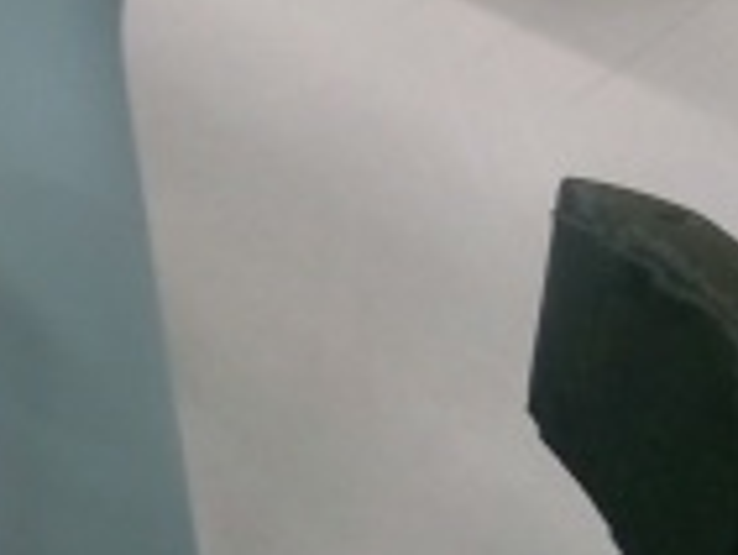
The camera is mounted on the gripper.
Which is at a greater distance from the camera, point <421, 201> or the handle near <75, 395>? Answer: It's point <421, 201>.
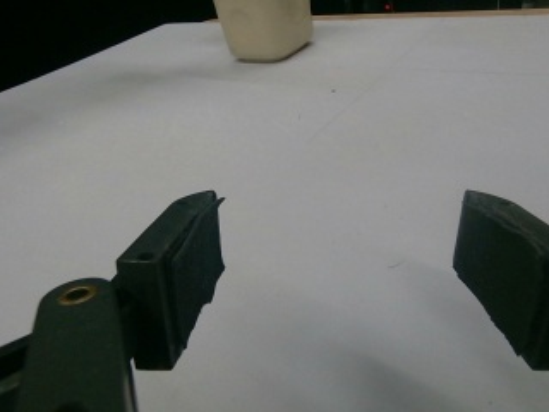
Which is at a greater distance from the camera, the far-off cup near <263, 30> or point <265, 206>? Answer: It's the far-off cup near <263, 30>.
